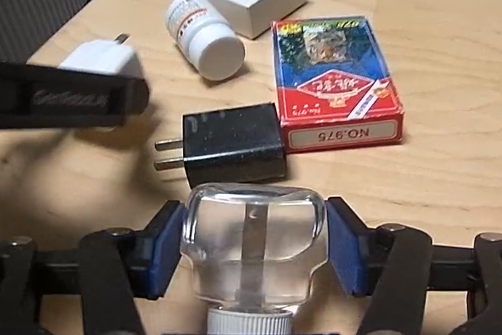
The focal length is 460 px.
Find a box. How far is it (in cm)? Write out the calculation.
Pixel: (335, 88)
Opposite edges: (276, 87), (391, 77)
Span in the image = √((391 − 276)² + (87 − 77)²) = 115 px
Physical span ≈ 5.7 cm
Depth = focal length × physical span ÷ span in the image = 460 × 5.7 ÷ 115 = 22.8 cm
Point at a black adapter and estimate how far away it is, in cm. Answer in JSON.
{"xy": [236, 145], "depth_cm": 19.6}
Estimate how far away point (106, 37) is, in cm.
31.1
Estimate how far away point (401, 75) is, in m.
0.250
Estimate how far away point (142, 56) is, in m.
0.288
